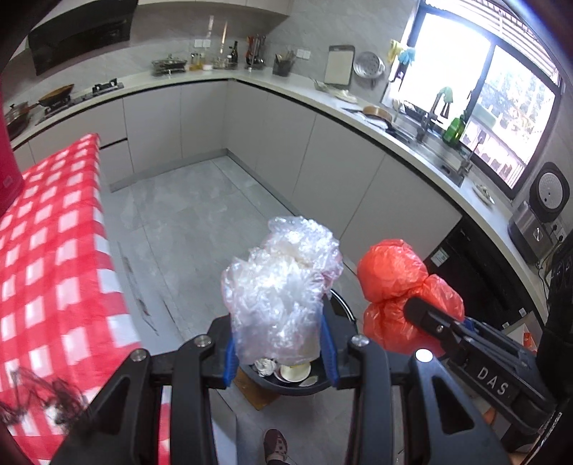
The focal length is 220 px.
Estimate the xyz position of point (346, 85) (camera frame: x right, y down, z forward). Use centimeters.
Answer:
(50.1, -119.0, 127.6)

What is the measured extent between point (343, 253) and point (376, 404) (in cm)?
134.9

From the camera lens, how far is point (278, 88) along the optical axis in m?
1.102

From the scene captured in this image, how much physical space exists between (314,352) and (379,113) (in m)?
1.336

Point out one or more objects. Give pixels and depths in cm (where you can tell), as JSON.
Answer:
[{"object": "red-and-white checked cloth", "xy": [54, 258]}, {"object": "window", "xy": [484, 89]}, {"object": "floor", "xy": [201, 215], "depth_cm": 142.1}, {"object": "sink tap", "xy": [432, 114], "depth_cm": 88.4}, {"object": "L-shaped countertop", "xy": [334, 106], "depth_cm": 96.3}]

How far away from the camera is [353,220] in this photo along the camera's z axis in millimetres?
1164

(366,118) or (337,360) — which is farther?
(366,118)

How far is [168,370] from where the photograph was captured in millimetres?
63

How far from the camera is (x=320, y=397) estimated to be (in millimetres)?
833

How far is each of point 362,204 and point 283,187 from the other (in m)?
0.644

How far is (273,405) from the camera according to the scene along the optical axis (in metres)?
0.781

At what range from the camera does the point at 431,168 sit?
2.278 feet

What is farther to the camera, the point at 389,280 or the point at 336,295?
the point at 336,295

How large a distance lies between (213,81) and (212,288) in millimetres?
1538

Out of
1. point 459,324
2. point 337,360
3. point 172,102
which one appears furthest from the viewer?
point 172,102

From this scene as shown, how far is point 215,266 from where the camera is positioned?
1198 mm

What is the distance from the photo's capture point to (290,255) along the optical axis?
0.358 feet

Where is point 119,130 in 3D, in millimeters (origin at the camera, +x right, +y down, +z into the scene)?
(-1144, -809, 1085)
